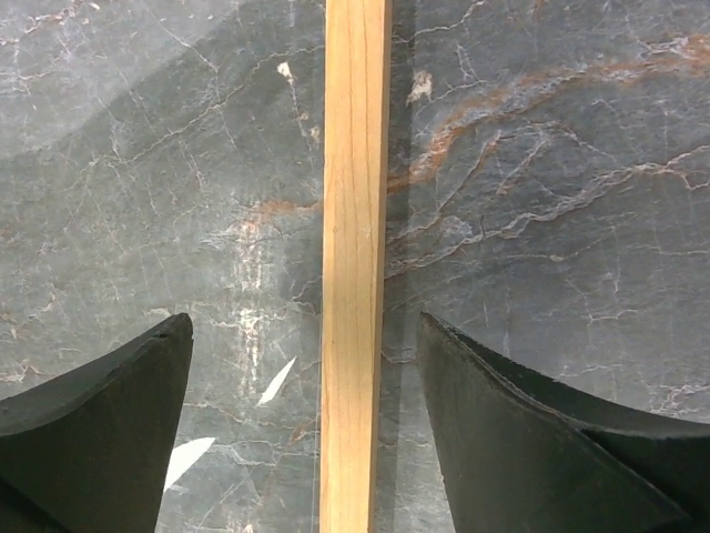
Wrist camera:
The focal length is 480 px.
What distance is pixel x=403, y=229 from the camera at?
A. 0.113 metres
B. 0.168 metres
B
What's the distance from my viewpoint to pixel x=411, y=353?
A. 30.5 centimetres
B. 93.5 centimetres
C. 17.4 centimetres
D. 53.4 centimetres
C
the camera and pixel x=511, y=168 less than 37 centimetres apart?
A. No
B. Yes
B
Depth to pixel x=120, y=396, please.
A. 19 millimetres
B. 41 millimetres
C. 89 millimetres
C
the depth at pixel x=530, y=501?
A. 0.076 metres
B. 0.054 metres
A
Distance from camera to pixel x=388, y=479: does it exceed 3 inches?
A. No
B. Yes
B
